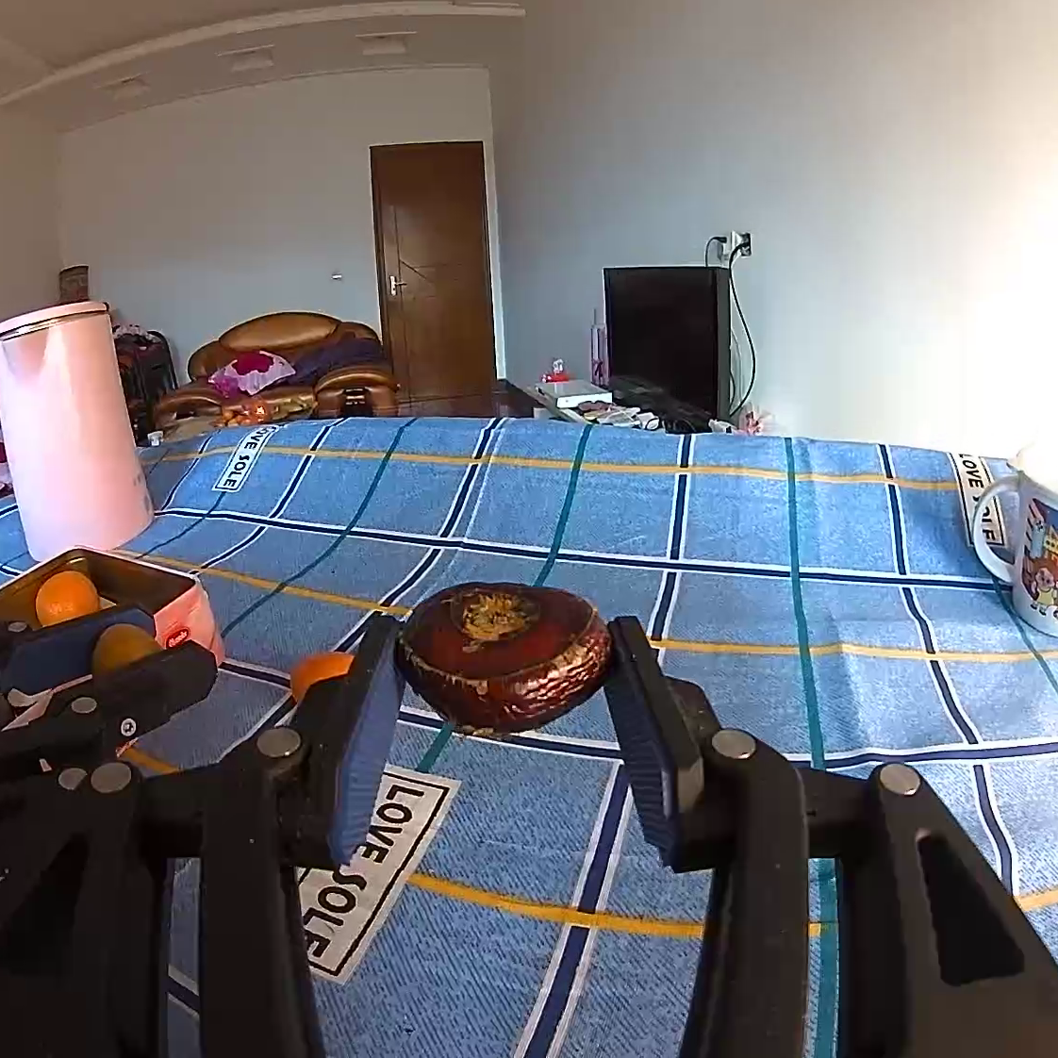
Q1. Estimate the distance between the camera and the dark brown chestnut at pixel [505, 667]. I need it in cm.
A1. Roughly 10.2 cm.

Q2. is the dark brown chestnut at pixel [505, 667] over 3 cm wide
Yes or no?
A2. Yes.

